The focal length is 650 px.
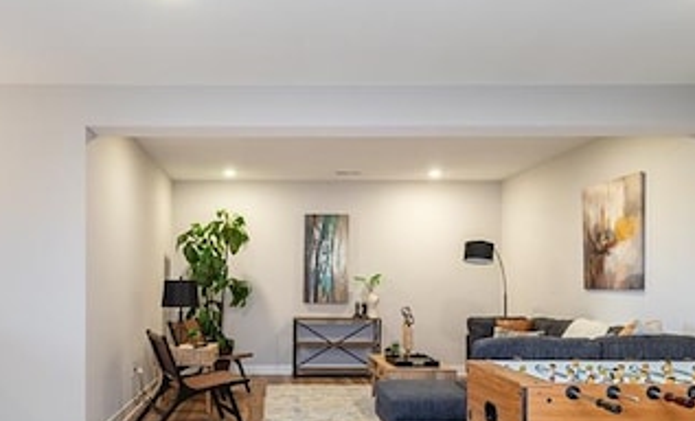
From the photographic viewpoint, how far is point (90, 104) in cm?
428

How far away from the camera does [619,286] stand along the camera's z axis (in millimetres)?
5993

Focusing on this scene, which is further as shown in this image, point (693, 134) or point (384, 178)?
point (384, 178)

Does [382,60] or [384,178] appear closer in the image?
[382,60]

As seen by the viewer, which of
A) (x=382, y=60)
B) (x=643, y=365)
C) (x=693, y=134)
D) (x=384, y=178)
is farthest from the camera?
(x=384, y=178)

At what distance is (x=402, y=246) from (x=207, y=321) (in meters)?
2.99

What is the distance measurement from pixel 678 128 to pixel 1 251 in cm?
470

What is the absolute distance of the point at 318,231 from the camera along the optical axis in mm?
8628

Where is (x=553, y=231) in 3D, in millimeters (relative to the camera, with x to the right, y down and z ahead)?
(2150, 263, 7465)

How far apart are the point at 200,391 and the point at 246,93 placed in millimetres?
2280

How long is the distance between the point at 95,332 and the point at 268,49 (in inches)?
90.2

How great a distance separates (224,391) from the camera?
5.57 m

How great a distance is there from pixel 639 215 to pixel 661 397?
365cm

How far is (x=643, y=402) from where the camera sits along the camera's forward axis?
8.03 feet

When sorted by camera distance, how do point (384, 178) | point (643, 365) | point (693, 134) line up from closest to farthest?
point (643, 365) → point (693, 134) → point (384, 178)

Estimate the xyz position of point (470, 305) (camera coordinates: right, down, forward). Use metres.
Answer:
(1.56, 1.29, 8.85)

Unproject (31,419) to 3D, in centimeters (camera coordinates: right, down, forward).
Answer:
(-214, 142, 400)

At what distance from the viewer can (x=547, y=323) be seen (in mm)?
6800

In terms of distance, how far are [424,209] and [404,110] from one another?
4.42 m

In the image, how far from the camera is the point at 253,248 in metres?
8.48

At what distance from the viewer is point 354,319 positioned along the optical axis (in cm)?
833

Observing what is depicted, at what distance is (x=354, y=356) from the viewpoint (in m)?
8.46

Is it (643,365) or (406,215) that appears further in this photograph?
(406,215)
